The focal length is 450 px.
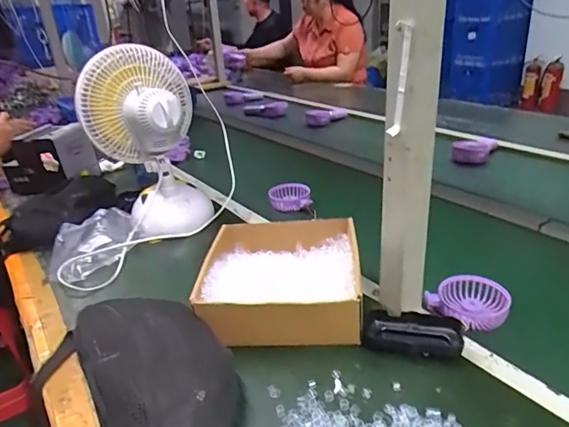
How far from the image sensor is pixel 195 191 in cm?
85.4

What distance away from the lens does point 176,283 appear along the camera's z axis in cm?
84.3

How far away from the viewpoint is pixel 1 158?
3.672 feet

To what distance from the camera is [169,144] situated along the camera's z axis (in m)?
0.800

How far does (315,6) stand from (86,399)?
2.204 metres

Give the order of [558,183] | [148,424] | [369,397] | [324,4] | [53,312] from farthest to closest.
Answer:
[324,4] > [558,183] > [53,312] > [369,397] > [148,424]

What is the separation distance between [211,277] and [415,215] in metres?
0.269

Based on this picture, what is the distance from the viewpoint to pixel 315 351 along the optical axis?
0.531 m

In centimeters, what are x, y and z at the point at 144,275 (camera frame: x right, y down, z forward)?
(-25.7, 11.3, 82.1)

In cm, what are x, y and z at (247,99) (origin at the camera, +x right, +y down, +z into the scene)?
(-17.3, -53.1, 209.1)

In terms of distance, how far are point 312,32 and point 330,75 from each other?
31.3cm

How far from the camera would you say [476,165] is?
114.3 centimetres

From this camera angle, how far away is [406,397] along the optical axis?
46.6 centimetres

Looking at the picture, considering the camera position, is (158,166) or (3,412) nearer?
(158,166)

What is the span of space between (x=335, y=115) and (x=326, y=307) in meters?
1.210

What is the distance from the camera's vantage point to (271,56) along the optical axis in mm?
2692

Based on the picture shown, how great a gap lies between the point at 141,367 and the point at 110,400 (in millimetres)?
43

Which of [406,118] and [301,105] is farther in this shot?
[301,105]

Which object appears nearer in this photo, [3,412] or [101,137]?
[101,137]

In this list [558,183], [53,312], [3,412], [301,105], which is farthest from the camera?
[301,105]

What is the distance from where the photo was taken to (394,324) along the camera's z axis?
0.549m

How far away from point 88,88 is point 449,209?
0.729 metres

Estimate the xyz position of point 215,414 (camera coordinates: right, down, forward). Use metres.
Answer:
(-0.068, 0.196, 0.439)
